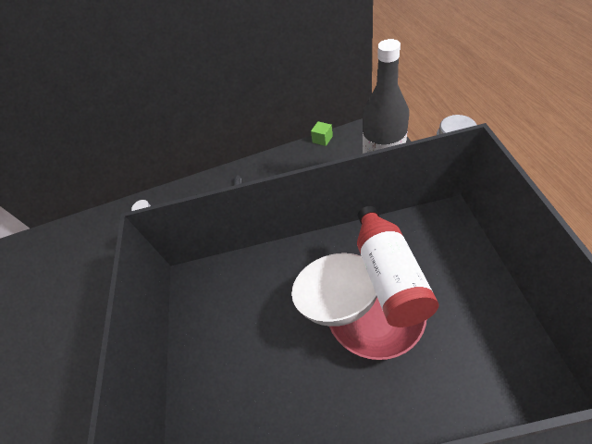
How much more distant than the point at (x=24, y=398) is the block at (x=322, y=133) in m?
0.212
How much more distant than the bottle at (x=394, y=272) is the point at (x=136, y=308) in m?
0.102
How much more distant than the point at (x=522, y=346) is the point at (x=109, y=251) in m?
0.235
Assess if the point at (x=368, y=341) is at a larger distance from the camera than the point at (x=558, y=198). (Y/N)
N
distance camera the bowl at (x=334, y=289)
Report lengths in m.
0.567
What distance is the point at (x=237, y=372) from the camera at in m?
0.567
